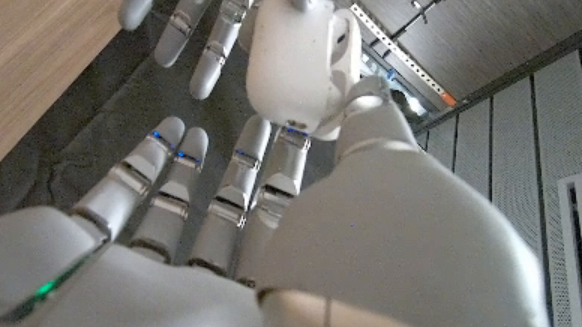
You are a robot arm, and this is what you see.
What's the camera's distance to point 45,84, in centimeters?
Point 45,84 sits about 41.3 cm away.
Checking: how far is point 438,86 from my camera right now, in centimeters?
It's about 224.7 cm away.
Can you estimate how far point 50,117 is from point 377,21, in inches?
approx 74.3 in
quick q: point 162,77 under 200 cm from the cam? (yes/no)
Yes.
